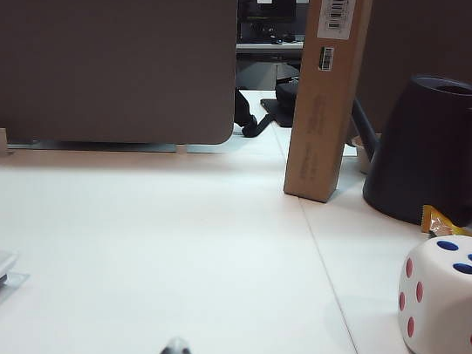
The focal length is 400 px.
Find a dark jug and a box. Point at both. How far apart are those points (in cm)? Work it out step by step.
Dark jug: pixel (427, 156), depth ≈ 50.8 cm
Box: pixel (338, 17), depth ≈ 48.1 cm
Offset across the image ≈ 20.5 cm
Depth offset = 50.8 − 48.1 = 2.7 cm
Total distance = √(offset across the image² + depth offset²) = √(20.5² + 2.7²) = 20.7 cm
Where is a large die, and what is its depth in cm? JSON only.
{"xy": [443, 279], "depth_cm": 28.5}
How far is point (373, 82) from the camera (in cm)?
71.3
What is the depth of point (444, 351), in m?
0.297
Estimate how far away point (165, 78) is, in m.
0.721
